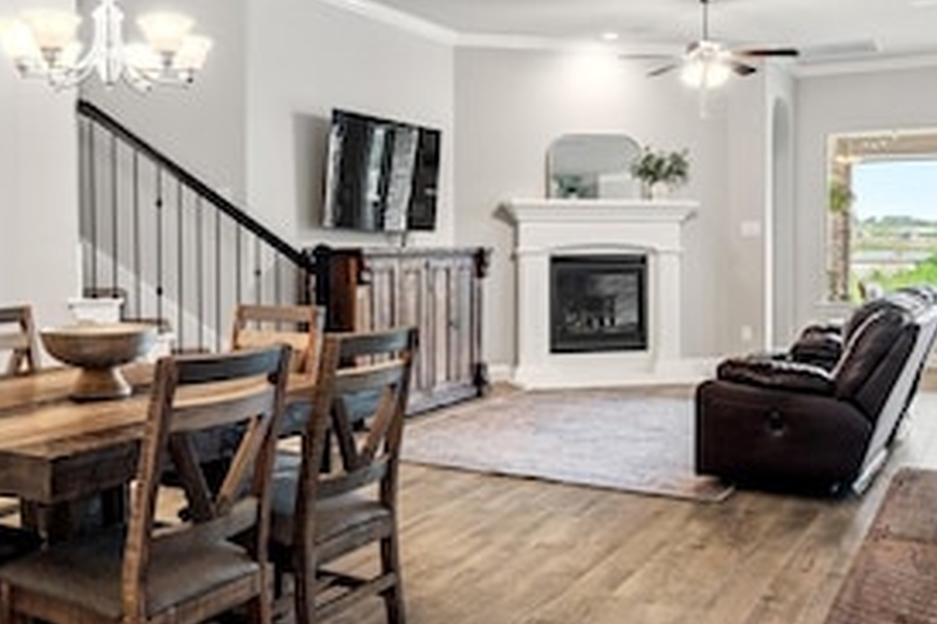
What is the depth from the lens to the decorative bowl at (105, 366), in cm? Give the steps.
Edges: (40, 339), (156, 339)
Real span across the view ≈ 33.1 cm
Apparent span = 156 − 40 = 116 px
Focal length ≈ 1040 px
Depth = focal length × real span ÷ apparent span = 1040 × 33.1 ÷ 116 = 296.8 cm
